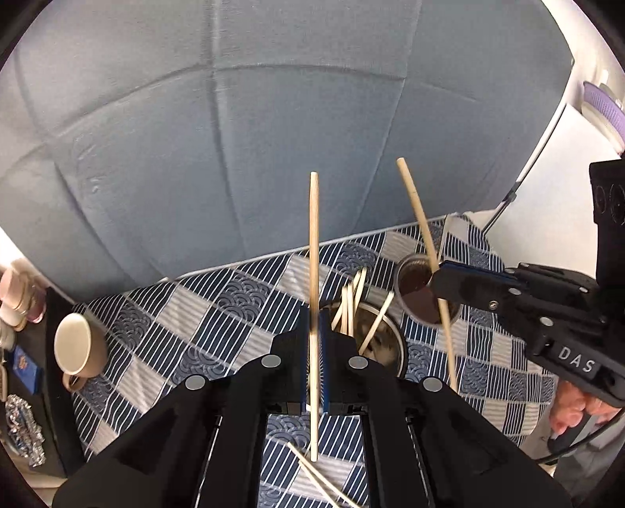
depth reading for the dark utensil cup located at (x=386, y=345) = 22 centimetres
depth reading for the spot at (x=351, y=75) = 20 centimetres
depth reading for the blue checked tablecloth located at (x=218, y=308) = 36 centimetres
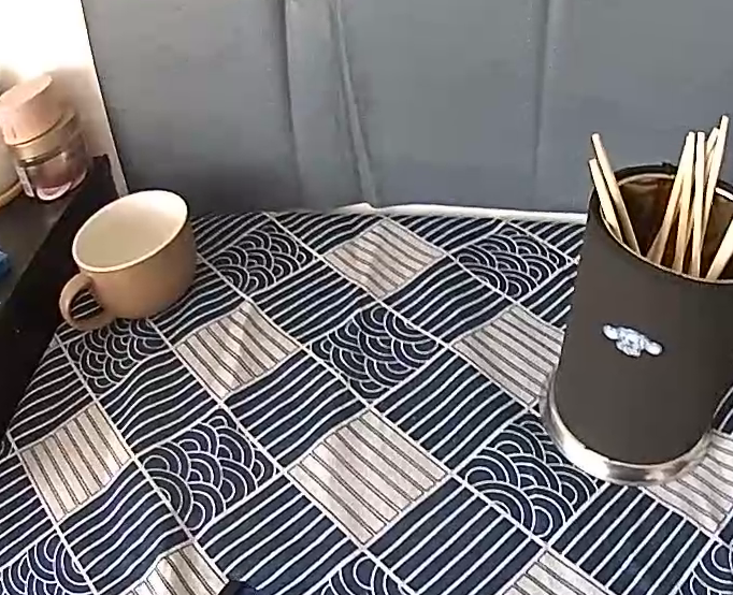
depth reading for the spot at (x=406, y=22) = 48 centimetres
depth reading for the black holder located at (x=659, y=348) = 31 centimetres
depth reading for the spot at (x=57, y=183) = 55 centimetres
